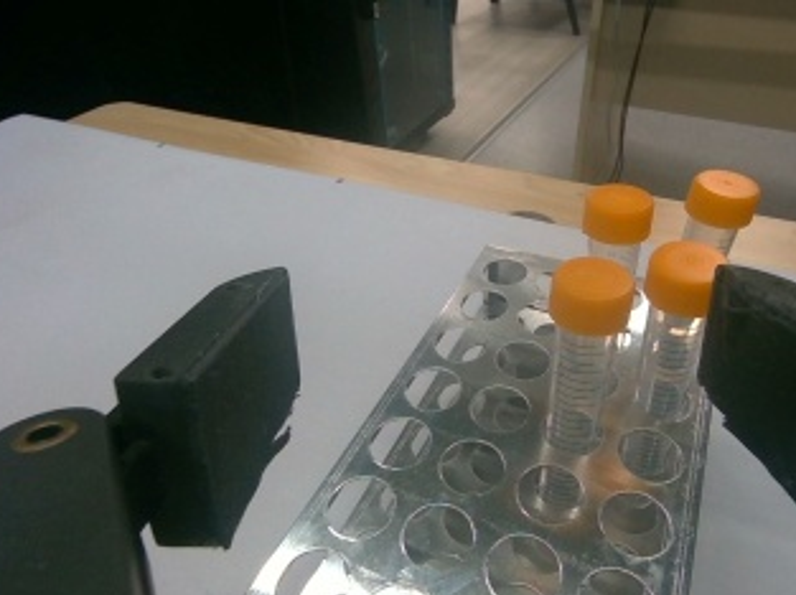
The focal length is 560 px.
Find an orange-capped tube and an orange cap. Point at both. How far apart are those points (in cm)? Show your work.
Orange-capped tube: pixel (680, 280), depth ~ 14.1 cm
Orange cap: pixel (593, 286), depth ~ 13.7 cm
Gap in the image plane ~ 2.3 cm
Depth gap = 14.1 - 13.7 = 0.4 cm
Distance = sqrt(gap in the image plane**2 + depth gap**2) = sqrt(2.3**2 + 0.4**2) = 2.3 cm
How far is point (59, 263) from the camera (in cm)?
37.4
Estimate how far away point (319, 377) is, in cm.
28.9
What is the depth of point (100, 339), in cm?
31.6
